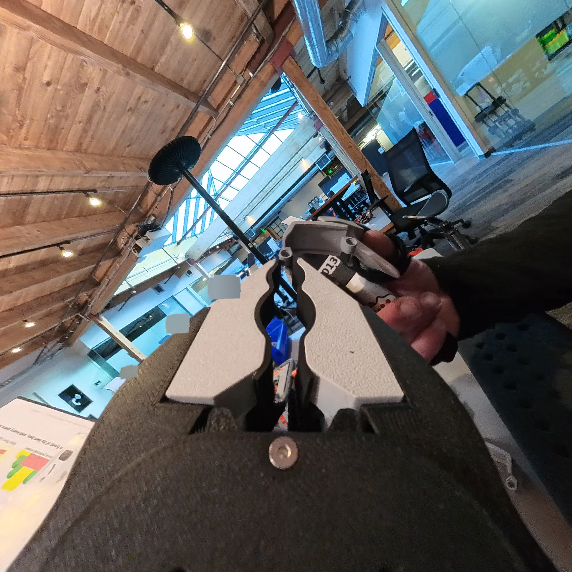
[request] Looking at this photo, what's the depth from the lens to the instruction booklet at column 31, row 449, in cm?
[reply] It's about 33.7 centimeters away.
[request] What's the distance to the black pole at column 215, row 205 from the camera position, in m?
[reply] It's roughly 1.622 meters from the lens.
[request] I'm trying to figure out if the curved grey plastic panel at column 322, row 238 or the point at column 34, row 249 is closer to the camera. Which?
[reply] The curved grey plastic panel at column 322, row 238 is closer.
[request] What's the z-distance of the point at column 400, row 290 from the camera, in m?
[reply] Its depth is about 0.214 meters.
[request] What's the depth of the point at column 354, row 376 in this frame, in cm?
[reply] Depth: 6.9 centimeters.
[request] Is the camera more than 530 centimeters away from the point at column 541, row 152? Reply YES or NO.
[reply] NO.
